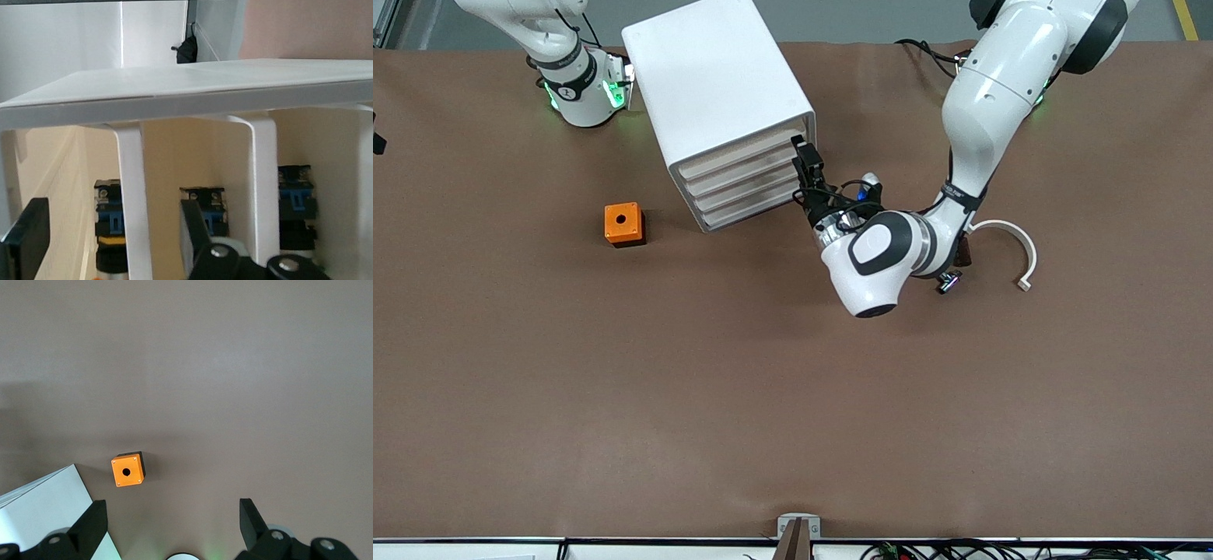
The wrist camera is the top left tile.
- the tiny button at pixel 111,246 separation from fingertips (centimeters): 9.3
